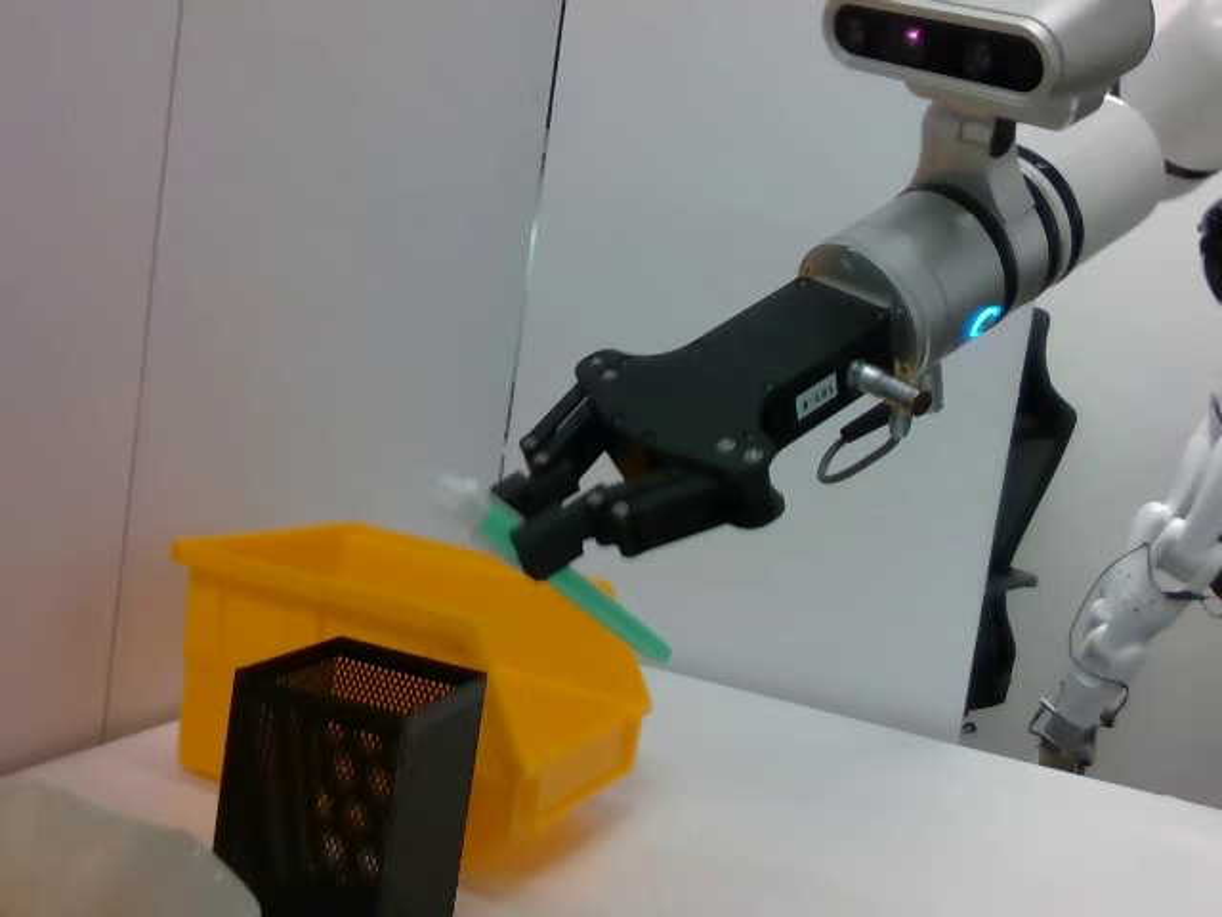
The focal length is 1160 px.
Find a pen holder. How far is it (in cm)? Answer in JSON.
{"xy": [354, 736], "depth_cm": 41.3}
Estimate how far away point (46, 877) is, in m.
0.415
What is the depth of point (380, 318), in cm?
80.9
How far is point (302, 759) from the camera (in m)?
0.421
